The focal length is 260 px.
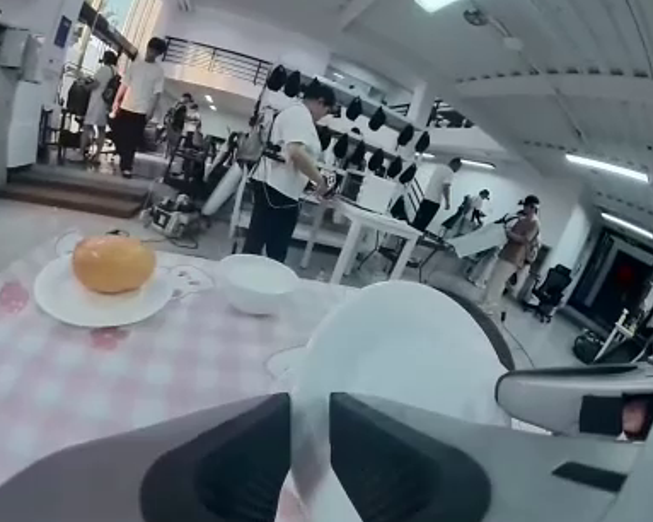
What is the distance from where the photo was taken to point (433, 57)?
2.856 metres

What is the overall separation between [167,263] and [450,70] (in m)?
4.302

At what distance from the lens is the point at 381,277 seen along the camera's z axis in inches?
116.14

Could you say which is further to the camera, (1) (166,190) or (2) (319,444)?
(1) (166,190)

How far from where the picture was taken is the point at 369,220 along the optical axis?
1.764 meters

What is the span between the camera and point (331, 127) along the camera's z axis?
105.71 inches

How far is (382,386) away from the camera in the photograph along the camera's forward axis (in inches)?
5.24

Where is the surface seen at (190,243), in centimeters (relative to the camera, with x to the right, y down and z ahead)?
(-124.6, -17.2, 217.7)

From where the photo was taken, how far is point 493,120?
3717 millimetres

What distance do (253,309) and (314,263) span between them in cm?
247.4

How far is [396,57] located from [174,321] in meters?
4.076

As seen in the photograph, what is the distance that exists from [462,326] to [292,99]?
9.375 feet

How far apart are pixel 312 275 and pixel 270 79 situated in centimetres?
201.4

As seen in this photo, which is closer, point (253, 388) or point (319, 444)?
point (319, 444)

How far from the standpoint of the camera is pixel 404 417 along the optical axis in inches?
3.25

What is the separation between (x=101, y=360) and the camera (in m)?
0.160

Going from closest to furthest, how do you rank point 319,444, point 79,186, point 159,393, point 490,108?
point 319,444, point 159,393, point 79,186, point 490,108

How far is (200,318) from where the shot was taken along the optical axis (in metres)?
0.262

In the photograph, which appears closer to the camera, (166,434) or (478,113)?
(166,434)

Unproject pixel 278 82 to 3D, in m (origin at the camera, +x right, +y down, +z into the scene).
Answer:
(-0.452, -1.799, 2.285)

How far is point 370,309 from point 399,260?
77.34 inches

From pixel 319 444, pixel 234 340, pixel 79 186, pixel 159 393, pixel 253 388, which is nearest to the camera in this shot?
pixel 319 444

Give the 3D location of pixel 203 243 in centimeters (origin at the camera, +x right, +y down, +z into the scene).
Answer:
(-116.1, -17.7, 228.7)
